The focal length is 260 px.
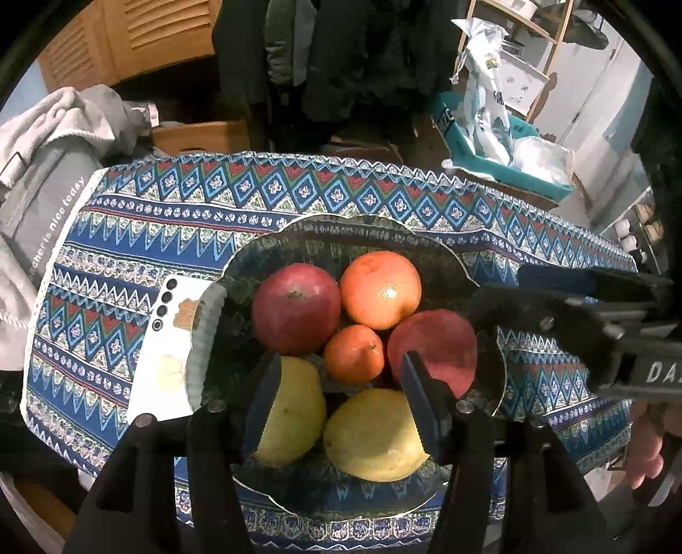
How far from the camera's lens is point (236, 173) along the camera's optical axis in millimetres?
269

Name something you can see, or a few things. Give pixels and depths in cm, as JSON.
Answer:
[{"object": "white phone", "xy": [167, 340], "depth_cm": 19.7}, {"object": "teal box", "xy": [490, 141], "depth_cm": 41.8}, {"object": "dark patterned bowl", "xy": [298, 226], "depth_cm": 22.8}, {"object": "red apple", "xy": [296, 306], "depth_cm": 17.8}, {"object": "small tangerine", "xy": [354, 354], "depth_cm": 17.9}]

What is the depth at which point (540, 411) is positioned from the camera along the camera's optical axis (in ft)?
0.615

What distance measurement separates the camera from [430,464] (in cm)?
17.8

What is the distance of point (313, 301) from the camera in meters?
0.183

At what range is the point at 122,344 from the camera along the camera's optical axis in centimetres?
19.3

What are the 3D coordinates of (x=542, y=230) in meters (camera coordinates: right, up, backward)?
(0.304, 0.085, -0.298)

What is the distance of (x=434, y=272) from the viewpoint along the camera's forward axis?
219 mm

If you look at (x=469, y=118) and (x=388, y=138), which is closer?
(x=469, y=118)

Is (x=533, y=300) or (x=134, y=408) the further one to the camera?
(x=134, y=408)

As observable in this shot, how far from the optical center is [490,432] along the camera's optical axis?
0.059 metres

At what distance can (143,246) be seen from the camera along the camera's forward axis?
23.4cm

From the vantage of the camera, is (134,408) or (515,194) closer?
(134,408)

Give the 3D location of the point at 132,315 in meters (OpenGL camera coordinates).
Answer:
(-0.214, -0.029, -0.207)

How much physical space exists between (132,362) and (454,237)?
0.364 metres

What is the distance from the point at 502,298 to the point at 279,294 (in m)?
0.139

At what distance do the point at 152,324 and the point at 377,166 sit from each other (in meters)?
0.301

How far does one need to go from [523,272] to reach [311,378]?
16.1cm
